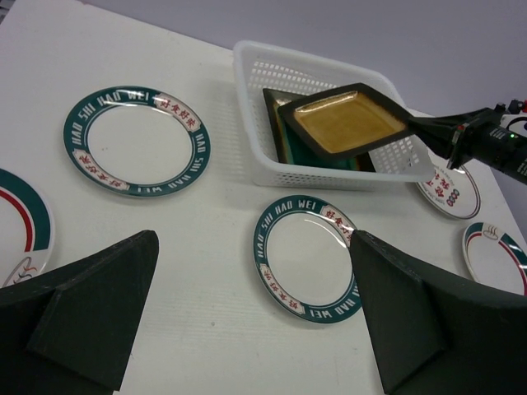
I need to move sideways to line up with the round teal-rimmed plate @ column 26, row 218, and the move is 0.26 metres to the left.
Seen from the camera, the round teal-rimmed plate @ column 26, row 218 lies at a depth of 0.36 metres.
